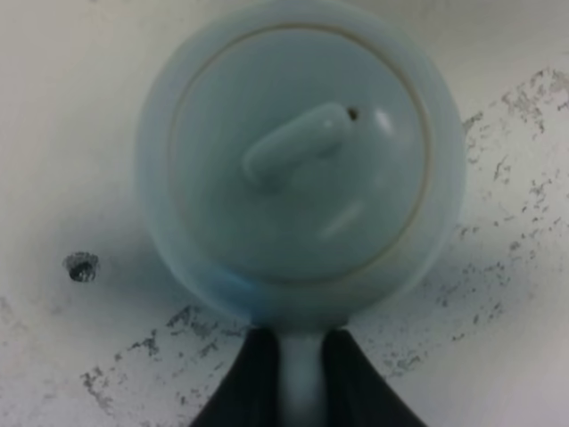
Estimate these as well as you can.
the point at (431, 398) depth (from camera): 18.0 cm.
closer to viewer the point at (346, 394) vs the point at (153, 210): The point at (346, 394).
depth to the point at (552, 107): 16.6 cm.
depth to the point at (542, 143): 16.8 cm.
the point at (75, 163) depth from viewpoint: 17.5 cm.
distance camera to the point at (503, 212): 17.1 cm.
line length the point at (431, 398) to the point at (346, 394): 10.2 cm.
